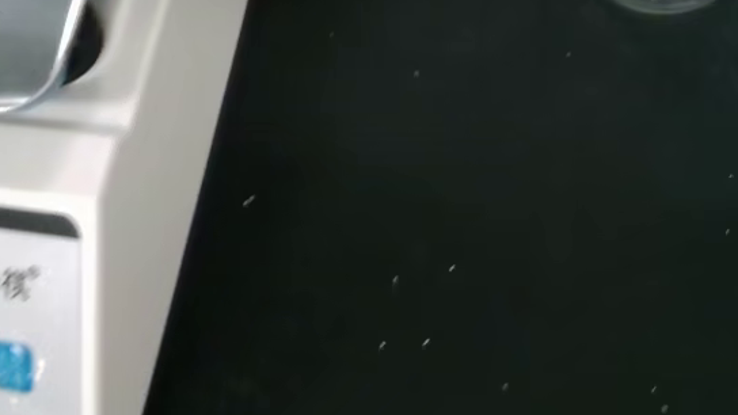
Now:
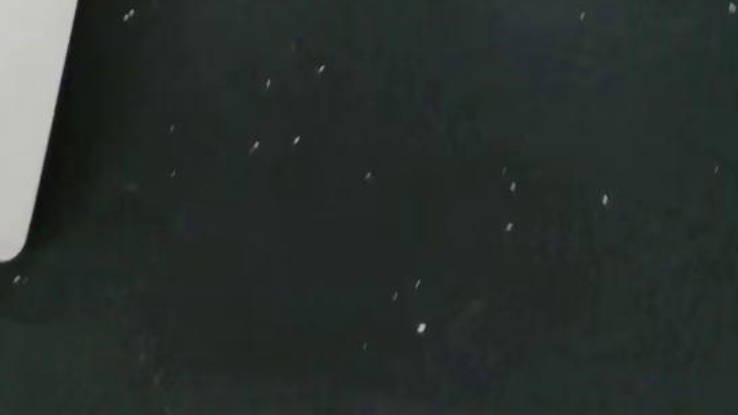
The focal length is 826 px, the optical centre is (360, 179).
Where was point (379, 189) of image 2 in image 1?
[517, 402]
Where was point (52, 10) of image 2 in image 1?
[179, 199]
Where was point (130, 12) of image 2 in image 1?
[250, 198]
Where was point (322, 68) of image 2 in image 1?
[452, 267]
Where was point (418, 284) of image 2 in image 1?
out of view
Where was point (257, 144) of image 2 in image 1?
[383, 344]
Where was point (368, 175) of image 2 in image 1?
[505, 386]
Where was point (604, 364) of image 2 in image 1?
out of view
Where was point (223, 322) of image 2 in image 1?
out of view
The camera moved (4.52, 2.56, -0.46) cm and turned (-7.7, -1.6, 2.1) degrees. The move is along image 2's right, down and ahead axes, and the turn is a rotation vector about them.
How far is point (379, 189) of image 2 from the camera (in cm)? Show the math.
Same point in image 1: (517, 402)
Lens distortion: small
Corrected for the turn = (517, 402) rotated by (7.7, 1.6, -2.1) degrees = (543, 281)
Disparity in x = 543 − 379 = 164 px
Pixels from centre = 543 − 360 = 183 px
Depth = (focal length × move right − pixels from centre × move ahead) ÷ disparity = (826 × 4.52 − 183 × (-0.46)) ÷ 164 = (3733.52 − (-84.18)) ÷ 164 = 3817.7 ÷ 164 = 23.3 cm
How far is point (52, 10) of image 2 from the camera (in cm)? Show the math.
Same point in image 1: (179, 199)
Lens distortion: small
Corrected for the turn = (179, 199) rotated by (7.7, 1.6, -2.1) degrees = (201, 94)
Disparity in x = 201 − 52 = 149 px
Pixels from centre = 201 − 360 = -159 px
Depth = (focal length × move right − pixels from centre × move ahead) ÷ disparity = (826 × 4.52 − (-159) × (-0.46)) ÷ 149 = (3733.52 − 73.14) ÷ 149 = 3660.38 ÷ 149 = 24.6 cm
